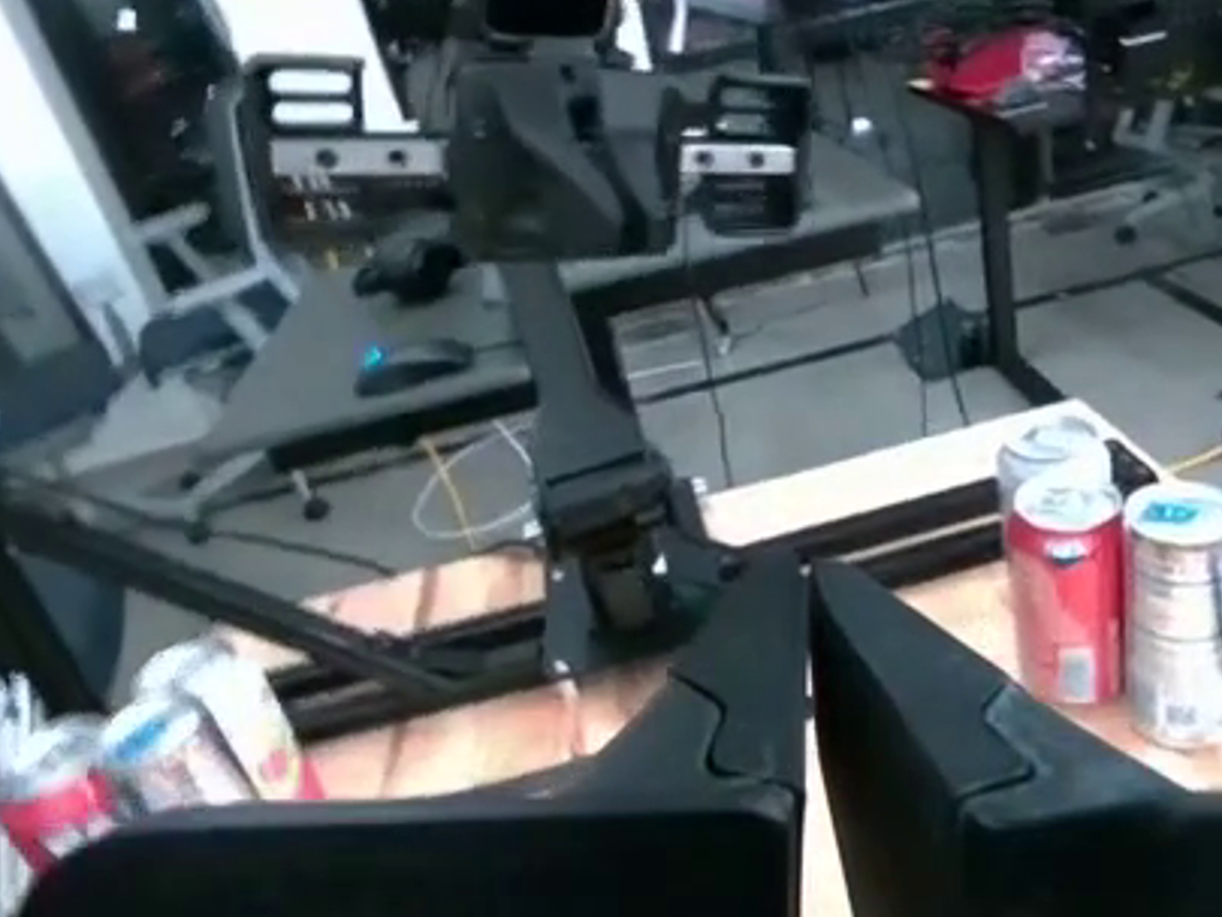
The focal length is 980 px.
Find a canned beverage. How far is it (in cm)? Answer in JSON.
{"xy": [194, 668], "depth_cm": 53.3}
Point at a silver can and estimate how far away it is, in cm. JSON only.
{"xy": [1181, 514], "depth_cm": 47.1}
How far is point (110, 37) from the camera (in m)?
3.139
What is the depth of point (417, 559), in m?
2.521
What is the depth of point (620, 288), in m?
0.996
